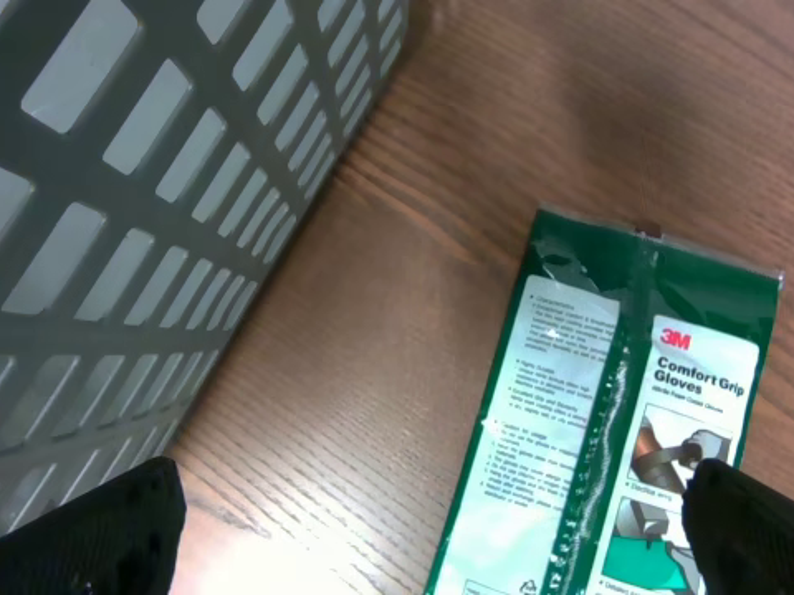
Query: Distance the end effector must still advance to draw even with the grey basket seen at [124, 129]? Roughly is fine. Say it as you would aloud.
Result: two inches
Query: Tell me whether the grey basket is left or right of the end effector.
Result: left
Query: How far is it from the fingertips to the green glove pack? Roughly is fine. Say it as you would aloud.
Result: eight inches
Query: Which vertical adjustment, up or down in the camera picture, aims the jaws straight at the grey basket?
Result: up
